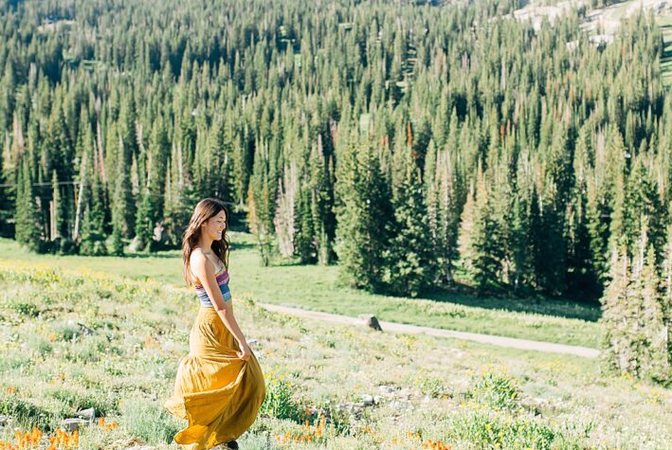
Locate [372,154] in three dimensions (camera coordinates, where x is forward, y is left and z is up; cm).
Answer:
(6121, -348, 676)

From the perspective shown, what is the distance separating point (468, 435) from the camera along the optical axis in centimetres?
994

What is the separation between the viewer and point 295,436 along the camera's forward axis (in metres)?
8.77

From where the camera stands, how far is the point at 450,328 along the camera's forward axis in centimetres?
4499

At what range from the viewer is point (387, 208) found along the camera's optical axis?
62.3m

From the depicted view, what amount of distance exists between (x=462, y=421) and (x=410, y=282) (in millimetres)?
49645

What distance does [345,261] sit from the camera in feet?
199

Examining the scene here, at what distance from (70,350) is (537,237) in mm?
63141

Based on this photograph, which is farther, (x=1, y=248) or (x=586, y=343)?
(x=1, y=248)

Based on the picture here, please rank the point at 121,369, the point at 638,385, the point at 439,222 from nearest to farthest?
the point at 121,369 → the point at 638,385 → the point at 439,222

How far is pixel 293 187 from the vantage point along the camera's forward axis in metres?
79.4

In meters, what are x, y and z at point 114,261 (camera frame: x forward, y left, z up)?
(72.47, 24.89, -4.02)

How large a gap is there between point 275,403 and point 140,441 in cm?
239

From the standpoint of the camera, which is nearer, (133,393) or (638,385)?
(133,393)

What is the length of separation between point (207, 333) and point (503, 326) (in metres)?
40.8

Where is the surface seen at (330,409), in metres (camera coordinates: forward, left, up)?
(10.71, 0.09, -3.05)

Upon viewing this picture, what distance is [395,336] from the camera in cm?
2558

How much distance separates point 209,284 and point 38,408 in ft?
11.8

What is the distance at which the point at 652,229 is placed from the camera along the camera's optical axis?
68.6 meters

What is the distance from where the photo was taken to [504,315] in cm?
5030

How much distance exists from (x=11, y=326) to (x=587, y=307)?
5798 centimetres

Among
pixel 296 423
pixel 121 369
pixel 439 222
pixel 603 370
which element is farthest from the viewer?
pixel 439 222

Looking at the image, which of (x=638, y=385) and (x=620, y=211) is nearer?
(x=638, y=385)
